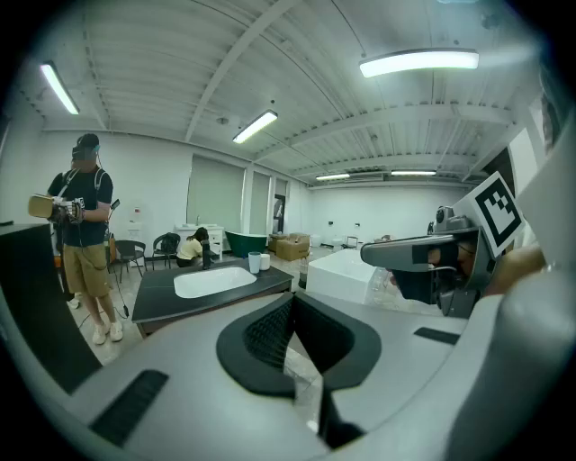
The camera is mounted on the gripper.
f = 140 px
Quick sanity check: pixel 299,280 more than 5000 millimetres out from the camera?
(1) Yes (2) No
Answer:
2
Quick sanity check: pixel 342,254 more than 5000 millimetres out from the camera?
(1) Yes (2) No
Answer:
2
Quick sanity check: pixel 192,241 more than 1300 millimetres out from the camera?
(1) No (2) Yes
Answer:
2
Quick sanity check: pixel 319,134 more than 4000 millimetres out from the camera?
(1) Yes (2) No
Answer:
2
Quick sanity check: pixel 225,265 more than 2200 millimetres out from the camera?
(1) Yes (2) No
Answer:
2
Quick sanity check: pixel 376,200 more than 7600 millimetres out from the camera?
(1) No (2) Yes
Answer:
1
